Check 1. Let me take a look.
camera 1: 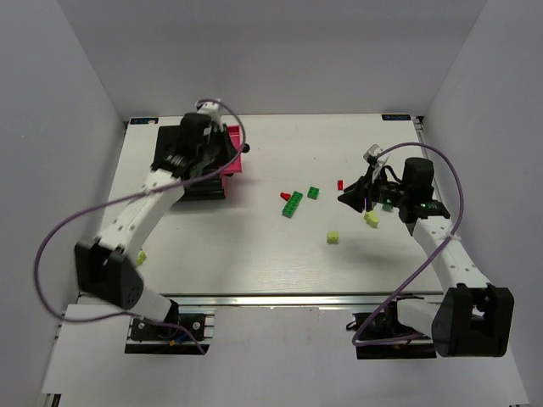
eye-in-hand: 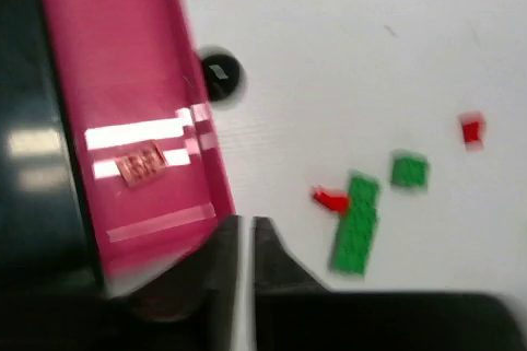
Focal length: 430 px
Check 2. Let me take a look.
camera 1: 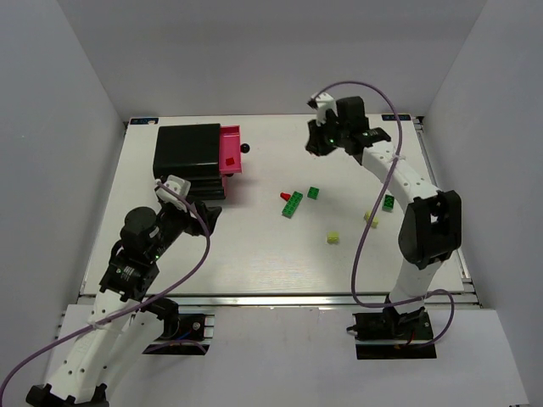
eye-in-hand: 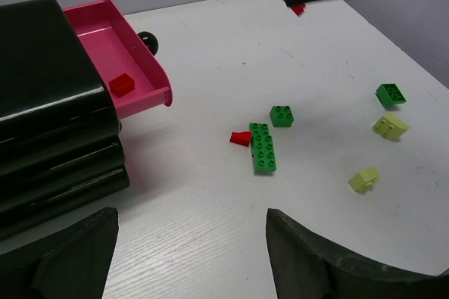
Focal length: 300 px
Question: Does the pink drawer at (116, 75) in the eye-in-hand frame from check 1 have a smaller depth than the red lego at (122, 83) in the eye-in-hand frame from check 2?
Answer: Yes

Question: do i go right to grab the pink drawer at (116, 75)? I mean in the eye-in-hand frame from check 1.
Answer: No

